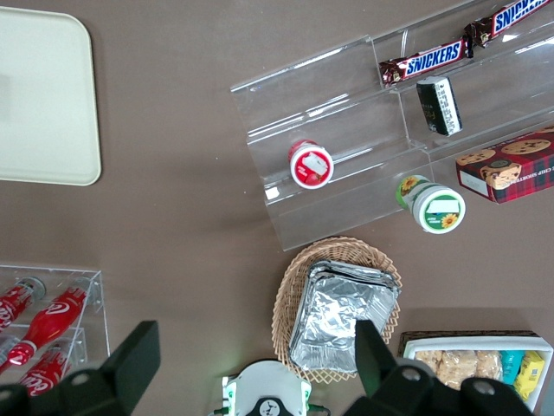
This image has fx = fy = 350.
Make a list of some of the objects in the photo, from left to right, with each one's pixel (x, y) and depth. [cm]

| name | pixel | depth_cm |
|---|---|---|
| white plastic jar | [311, 165] | 41.5 |
| silver foil package | [336, 295] | 56.8 |
| round wicker basket | [351, 250] | 61.9 |
| clear plastic tray | [376, 135] | 57.5 |
| chocolate bar | [393, 71] | 47.5 |
| white plastic jar | [437, 208] | 37.7 |
| small black box | [438, 103] | 42.3 |

